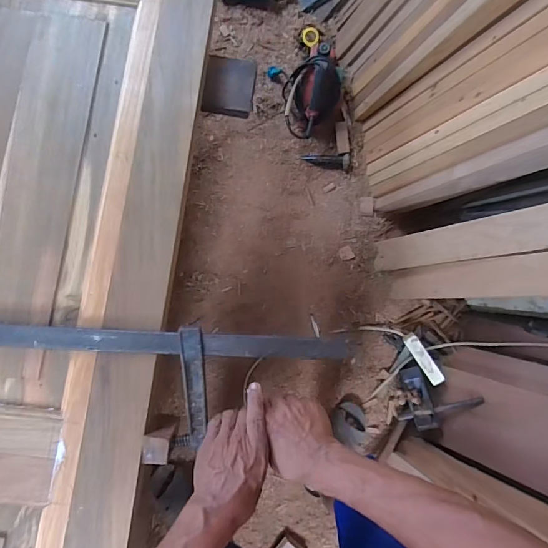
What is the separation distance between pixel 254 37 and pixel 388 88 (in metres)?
0.48

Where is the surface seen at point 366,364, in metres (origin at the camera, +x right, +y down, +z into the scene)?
(0.278, 0.273, 1.176)

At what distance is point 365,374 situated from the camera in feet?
3.83

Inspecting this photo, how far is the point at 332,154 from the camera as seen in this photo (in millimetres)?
1251

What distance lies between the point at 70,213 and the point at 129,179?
9.6 cm

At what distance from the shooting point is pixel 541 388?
3.324ft

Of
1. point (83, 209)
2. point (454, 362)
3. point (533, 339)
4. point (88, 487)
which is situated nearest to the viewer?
point (88, 487)

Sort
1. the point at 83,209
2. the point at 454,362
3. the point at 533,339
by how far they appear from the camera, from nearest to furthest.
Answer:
the point at 83,209 < the point at 533,339 < the point at 454,362

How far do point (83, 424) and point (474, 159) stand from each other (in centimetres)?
92.2

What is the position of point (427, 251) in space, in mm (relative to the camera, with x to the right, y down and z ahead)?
(404, -58, 1025)

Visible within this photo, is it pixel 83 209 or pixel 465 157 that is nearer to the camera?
pixel 83 209

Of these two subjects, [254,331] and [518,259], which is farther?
[254,331]

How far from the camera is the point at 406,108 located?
1049 mm

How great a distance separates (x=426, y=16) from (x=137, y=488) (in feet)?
3.72

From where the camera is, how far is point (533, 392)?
1.02m

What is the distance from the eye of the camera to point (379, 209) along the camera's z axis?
3.902ft

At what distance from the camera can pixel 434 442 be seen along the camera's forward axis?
112.5 cm

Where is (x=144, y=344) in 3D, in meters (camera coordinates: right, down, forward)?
(-0.170, 0.092, 0.510)

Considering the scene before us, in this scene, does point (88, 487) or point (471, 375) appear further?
point (471, 375)

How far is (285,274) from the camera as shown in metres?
1.23

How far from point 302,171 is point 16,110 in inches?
32.88

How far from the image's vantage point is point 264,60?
1.26 metres

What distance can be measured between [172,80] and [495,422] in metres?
1.15
